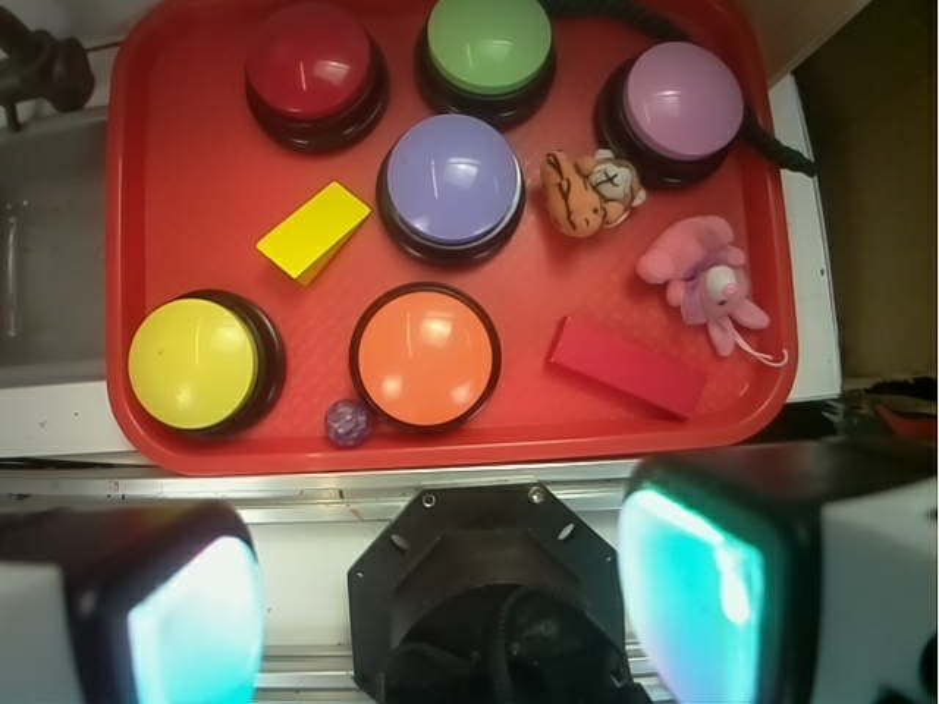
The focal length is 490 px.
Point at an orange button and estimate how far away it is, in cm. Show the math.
Pixel: (426, 355)
Opposite edges: (349, 357), (499, 357)
Size in pixels = 499 - 349 = 150 px
Actual size ≈ 8.1 cm
Depth = focal length * actual size / size in pixels = 490 * 8.1 / 150 = 26.5 cm
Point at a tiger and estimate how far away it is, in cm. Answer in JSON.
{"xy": [589, 192], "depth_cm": 26.7}
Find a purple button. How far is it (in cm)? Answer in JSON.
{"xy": [451, 182], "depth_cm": 25.9}
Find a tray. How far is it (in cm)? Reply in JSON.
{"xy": [190, 236], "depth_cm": 29.0}
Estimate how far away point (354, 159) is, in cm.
29.3
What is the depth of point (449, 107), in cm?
28.5
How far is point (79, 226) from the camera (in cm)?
32.5
